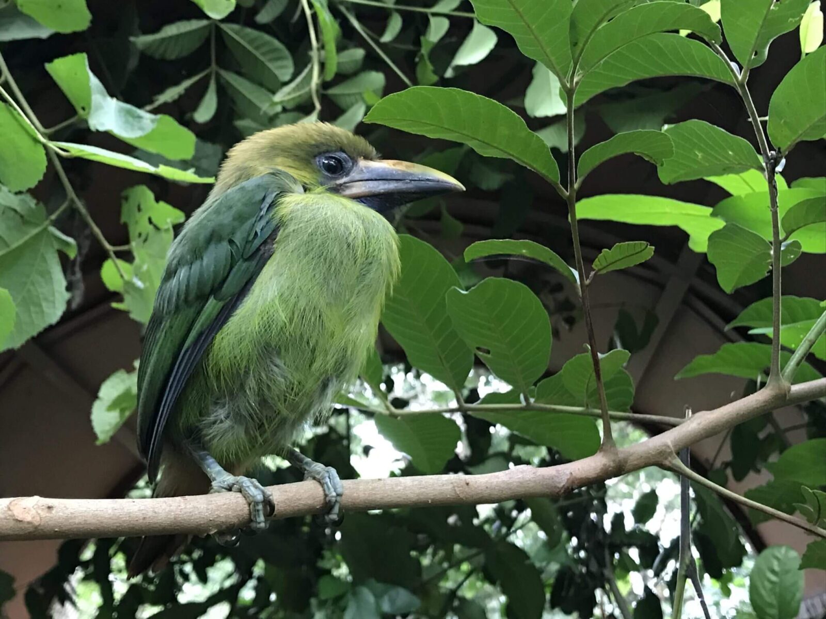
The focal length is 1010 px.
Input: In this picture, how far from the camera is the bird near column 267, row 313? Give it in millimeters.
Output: Looks like 451 mm.
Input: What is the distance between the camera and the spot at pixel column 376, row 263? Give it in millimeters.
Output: The spot at pixel column 376, row 263 sits about 479 mm away.
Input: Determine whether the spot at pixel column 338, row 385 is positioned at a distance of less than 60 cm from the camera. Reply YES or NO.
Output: YES
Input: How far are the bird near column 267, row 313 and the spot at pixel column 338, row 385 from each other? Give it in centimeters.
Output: It comes to 5.1 cm.
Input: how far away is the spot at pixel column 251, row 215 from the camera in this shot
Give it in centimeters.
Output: 47.2 cm or so.
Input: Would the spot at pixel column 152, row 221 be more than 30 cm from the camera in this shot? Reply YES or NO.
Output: YES
